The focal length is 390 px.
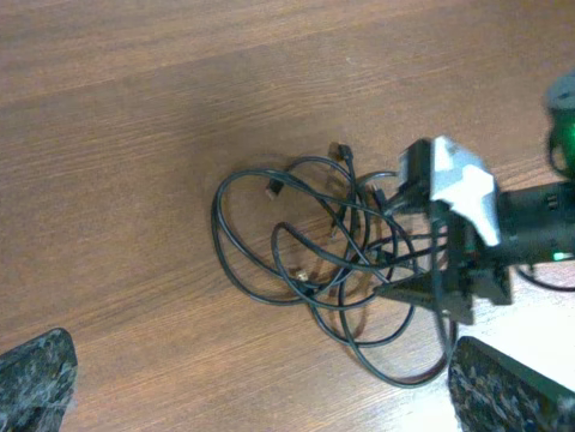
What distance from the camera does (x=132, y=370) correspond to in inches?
15.02

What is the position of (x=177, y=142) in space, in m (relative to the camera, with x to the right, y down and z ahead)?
(-0.128, -0.086, 0.448)

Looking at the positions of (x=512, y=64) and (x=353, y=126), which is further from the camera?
(x=512, y=64)

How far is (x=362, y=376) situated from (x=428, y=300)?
143 millimetres

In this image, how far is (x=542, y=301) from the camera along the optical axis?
47.9 cm

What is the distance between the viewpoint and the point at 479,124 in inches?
20.71

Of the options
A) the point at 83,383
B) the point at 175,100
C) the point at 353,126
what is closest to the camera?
the point at 83,383

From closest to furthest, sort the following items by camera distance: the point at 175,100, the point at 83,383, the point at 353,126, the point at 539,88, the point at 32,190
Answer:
the point at 83,383
the point at 32,190
the point at 175,100
the point at 353,126
the point at 539,88

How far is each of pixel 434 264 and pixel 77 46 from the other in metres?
0.465

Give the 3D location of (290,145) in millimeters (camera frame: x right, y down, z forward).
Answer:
(3, -84, 471)

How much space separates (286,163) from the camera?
18.30 inches

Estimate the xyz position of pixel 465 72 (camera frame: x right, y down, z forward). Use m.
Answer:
(0.244, -0.197, 0.544)

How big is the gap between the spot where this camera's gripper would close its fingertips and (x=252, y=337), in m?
0.330

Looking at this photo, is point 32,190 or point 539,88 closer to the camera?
point 32,190

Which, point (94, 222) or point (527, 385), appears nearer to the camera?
point (527, 385)

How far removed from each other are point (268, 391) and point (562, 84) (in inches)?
14.08

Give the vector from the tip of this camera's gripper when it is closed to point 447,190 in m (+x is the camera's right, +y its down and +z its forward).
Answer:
(0.110, -0.051, 0.165)

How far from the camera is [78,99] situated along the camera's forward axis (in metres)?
0.440

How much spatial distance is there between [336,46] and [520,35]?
11.19 inches

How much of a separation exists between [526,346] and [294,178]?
0.334m

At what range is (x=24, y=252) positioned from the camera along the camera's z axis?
0.390 metres

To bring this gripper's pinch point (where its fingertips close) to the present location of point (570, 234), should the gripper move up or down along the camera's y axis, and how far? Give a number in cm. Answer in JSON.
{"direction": "up", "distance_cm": 2.1}

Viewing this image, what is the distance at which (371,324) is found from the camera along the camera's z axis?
436 millimetres

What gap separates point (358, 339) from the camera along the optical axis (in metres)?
0.429

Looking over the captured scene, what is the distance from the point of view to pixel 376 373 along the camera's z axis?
0.416 metres

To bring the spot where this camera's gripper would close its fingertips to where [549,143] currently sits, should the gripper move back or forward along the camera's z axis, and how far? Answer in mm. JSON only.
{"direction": "forward", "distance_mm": 155}

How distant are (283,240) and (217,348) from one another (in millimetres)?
135
